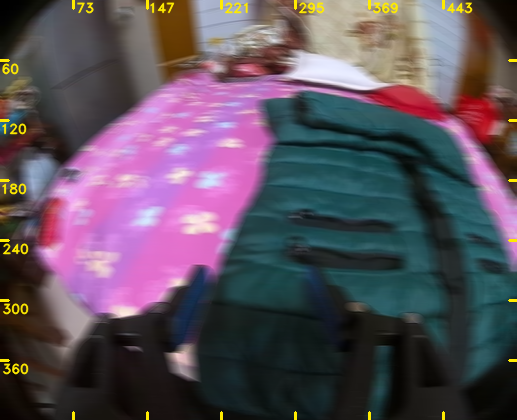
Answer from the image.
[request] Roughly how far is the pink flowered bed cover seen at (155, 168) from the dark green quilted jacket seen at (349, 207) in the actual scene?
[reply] Approximately 315 mm.
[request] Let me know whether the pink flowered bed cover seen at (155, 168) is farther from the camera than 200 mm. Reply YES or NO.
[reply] YES.
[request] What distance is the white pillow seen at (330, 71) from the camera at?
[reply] Approximately 581 mm.
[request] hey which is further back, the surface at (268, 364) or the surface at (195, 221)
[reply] The surface at (195, 221).
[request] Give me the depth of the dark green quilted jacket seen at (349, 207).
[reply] Approximately 194 mm.
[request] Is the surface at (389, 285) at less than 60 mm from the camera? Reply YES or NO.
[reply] NO.
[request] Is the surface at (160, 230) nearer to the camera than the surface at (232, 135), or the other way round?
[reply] The surface at (160, 230).
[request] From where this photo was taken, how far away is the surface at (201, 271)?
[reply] Approximately 105 mm.
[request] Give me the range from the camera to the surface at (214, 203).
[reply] Approximately 248 mm.
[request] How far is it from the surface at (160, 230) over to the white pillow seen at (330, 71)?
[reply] Approximately 786 mm.
